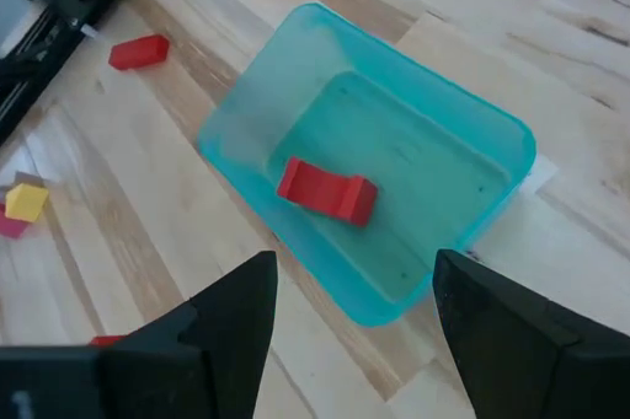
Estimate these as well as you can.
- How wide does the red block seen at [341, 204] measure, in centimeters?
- Maybe 3 cm.
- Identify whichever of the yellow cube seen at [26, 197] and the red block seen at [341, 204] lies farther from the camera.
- The yellow cube is the farther one.
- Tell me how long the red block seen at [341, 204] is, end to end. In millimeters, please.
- Around 67 mm, longest side.
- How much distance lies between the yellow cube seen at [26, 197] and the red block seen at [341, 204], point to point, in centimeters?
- 39 cm
